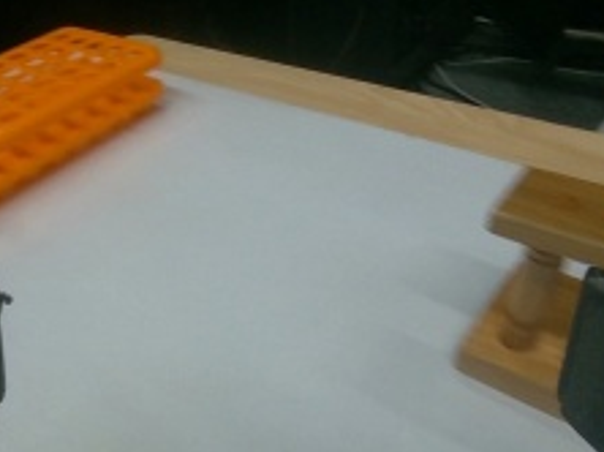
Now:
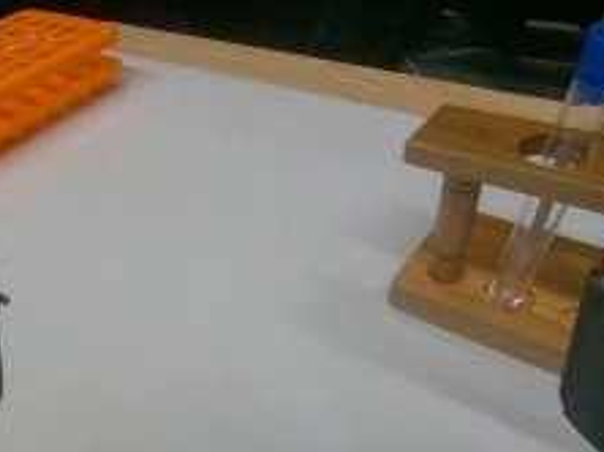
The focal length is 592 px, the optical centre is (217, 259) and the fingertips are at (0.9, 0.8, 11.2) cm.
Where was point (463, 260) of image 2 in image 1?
[539, 327]
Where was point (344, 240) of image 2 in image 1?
[402, 291]
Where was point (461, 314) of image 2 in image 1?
[533, 384]
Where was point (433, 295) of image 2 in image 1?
[505, 363]
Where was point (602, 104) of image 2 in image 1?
out of view
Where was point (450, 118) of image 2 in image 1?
[539, 185]
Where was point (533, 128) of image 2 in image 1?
out of view
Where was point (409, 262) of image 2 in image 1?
[478, 324]
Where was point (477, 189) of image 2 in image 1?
[560, 259]
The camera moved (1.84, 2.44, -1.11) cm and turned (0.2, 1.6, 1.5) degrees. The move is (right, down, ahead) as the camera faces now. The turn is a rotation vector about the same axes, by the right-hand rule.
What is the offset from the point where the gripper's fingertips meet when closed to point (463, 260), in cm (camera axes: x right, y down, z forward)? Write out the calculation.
In image 1: (539, 327)
Lens distortion: small
With the camera's turn undone = (539, 327) rotated by (-0.2, -1.6, -1.5) degrees = (520, 320)
Disparity in y = 320 - 260 = 60 px
Pixels from centre = 320 - 259 = 61 px
Depth = (focal length * move down - pixels from centre * move ahead) / disparity = (592 * 2.44 - 61 * (-1.11)) / 60 = (1444.48 - (-67.71)) / 60 = 1512.19 / 60 = 25.2 cm
Right of the camera = (x - centre x) * depth / focal length = (463 - 217) * 25.2 / 592 = 10.5 cm
Down from the camera = (y - centre y) * depth / focal length = (260 - 259) * 25.2 / 592 = 0.0 cm
From the fingertips = (right, down, depth) - fingertips = (10.5, 0.0, 25.2) - (0.9, 0.8, 11.2) = (9.6, -0.8, 14.0) cm
Is that point where the fingertips would close? no
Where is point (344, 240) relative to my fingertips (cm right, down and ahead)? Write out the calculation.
In image 1: (402, 291)
Lens distortion: small
With the camera's turn undone = (402, 291) rotated by (-0.2, -1.6, -1.5) degrees = (385, 288)
Disparity in y = 288 - 240 = 48 px
Pixels from centre = 288 - 259 = 29 px
Depth = (focal length * move down - pixels from centre * move ahead) / disparity = (592 * 2.44 - 29 * (-1.11)) / 48 = (1444.48 - (-32.19)) / 48 = 1476.67 / 48 = 30.8 cm
Right of the camera = (x - centre x) * depth / focal length = (344 - 217) * 30.8 / 592 = 6.6 cm
Down from the camera = (y - centre y) * depth / focal length = (240 - 259) * 30.8 / 592 = -1.0 cm
From the fingertips = (right, down, depth) - fingertips = (6.6, -1.0, 30.8) - (0.9, 0.8, 11.2) = (5.7, -1.8, 19.6) cm
Is that point where the fingertips would close? no
